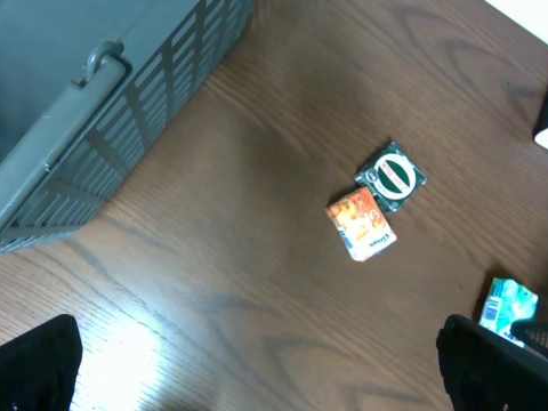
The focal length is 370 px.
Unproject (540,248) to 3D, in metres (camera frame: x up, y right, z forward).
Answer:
(-0.058, 0.360, 0.514)

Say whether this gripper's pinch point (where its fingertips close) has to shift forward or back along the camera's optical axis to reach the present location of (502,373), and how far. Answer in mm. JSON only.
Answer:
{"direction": "back", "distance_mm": 23}

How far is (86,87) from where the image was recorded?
0.177 metres

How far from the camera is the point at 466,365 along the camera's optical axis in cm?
8.3

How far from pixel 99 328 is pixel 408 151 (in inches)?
16.90

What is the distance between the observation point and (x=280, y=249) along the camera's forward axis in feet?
1.454

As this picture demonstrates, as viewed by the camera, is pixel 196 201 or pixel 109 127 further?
pixel 196 201

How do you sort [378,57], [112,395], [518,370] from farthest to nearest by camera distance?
[378,57] > [112,395] > [518,370]

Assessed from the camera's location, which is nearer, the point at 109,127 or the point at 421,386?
the point at 109,127

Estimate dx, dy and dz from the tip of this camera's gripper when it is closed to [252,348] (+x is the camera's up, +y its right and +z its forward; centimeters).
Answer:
(-13.1, -1.9, 32.9)

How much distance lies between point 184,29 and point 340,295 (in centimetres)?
34.0

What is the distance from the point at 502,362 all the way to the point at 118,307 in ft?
1.311

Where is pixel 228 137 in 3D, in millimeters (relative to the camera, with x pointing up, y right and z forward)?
(82, -55, 447)

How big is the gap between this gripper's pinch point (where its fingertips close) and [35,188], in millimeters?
143

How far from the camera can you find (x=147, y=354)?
399 millimetres

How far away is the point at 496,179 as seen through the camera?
51.3 cm

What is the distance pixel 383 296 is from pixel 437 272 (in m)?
0.081

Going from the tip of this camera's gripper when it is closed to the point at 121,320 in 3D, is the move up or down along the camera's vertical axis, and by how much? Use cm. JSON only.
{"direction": "down", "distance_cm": 9.2}

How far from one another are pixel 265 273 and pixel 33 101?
33.0 cm

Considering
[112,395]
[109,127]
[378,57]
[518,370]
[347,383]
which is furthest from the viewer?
[378,57]

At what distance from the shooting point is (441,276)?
48.1cm

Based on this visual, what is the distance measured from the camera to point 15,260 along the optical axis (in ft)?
1.258

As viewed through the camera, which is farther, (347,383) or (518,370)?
(347,383)

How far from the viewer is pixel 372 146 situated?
1.584 ft

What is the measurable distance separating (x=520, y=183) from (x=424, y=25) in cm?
25.4

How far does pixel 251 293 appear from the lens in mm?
431

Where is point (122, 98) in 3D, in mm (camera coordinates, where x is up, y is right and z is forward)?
(65, -93, 222)
